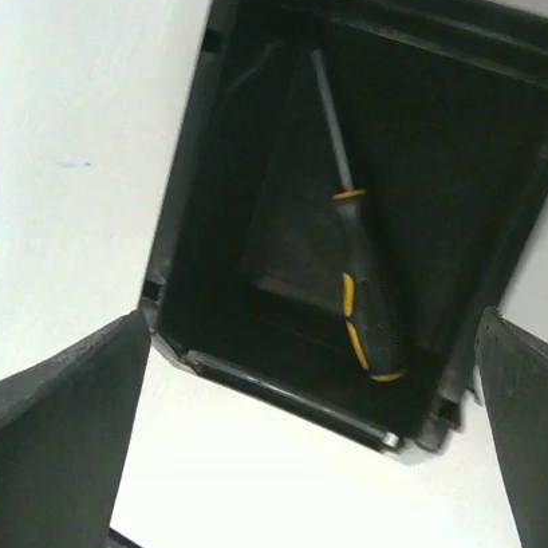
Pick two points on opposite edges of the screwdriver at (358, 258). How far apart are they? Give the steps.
Physical size ≈ 14.2 cm
Opposite edges: (321, 51), (381, 381)
Size in pixels = √((381 − 321)² + (381 − 51)²) = 335 px
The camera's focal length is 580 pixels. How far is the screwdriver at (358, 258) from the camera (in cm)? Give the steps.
Depth = focal length × physical size / size in pixels = 580 × 14.2 / 335 = 24.6 cm
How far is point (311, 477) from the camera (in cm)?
30.1
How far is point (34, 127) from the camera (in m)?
0.288
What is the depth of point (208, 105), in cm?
19.4
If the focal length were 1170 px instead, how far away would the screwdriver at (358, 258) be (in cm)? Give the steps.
Depth = focal length × physical size / size in pixels = 1170 × 14.2 / 335 = 49.6 cm
